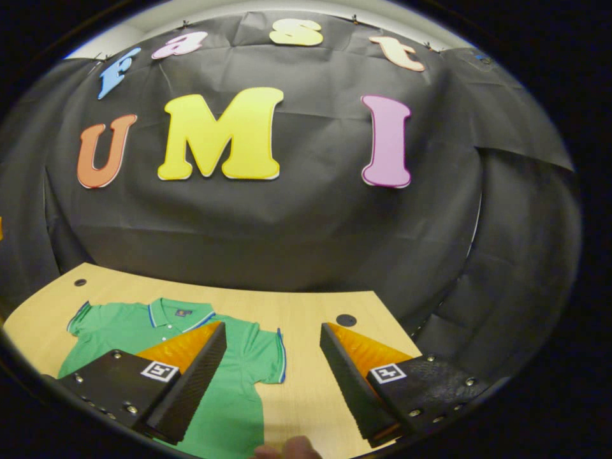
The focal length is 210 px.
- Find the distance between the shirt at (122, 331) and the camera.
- 248 mm
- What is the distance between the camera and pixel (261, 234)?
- 529 mm
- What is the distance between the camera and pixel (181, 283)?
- 550 mm
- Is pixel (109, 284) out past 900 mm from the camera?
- nope
